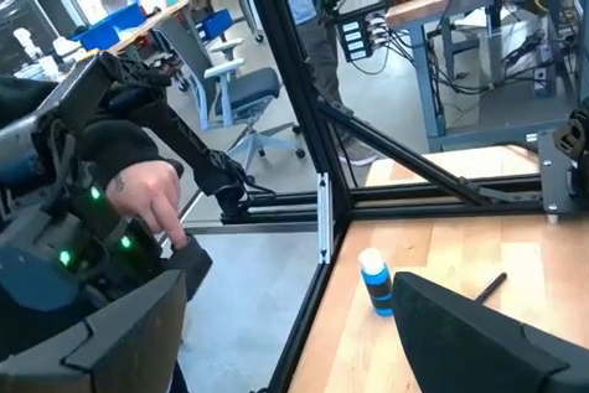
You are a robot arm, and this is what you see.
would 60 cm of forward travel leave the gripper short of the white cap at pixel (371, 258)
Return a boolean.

False

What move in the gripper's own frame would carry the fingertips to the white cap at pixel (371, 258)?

Move 13.6 cm to the right, 16.8 cm down and 36.4 cm forward.

